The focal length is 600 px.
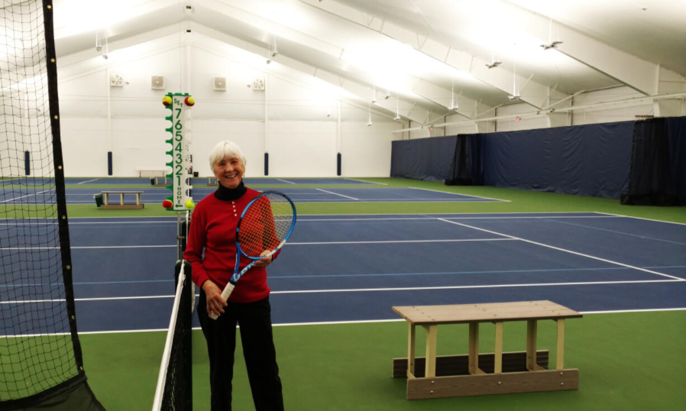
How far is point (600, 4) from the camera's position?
50.0ft

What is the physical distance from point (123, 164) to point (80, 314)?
1273 inches

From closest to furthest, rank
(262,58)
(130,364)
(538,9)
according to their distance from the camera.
(130,364), (538,9), (262,58)

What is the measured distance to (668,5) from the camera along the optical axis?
14211mm

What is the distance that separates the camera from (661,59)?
18406 millimetres

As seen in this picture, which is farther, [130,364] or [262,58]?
[262,58]

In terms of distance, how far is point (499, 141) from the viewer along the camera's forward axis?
1107 inches

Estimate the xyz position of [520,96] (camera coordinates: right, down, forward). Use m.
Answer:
(7.26, -4.47, 24.52)

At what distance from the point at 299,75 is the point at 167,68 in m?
7.99

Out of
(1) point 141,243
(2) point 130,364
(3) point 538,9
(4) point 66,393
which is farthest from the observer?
(3) point 538,9

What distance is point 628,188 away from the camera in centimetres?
1939

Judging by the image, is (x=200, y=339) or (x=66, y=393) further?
(x=200, y=339)

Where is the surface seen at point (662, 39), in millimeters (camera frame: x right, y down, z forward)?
(8842, -4595, 16625)

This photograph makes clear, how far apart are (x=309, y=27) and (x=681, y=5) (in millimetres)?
15120

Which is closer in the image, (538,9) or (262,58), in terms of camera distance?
(538,9)

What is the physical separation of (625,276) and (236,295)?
20.6ft

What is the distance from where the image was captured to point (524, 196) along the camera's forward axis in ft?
73.3

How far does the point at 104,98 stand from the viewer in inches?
1383

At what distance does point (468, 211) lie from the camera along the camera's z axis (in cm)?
1616

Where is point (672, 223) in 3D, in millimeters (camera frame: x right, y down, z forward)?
(7466, 412, 13609)

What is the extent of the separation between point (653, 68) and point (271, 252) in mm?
19526

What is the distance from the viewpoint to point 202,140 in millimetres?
36750

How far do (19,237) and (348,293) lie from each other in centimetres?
757
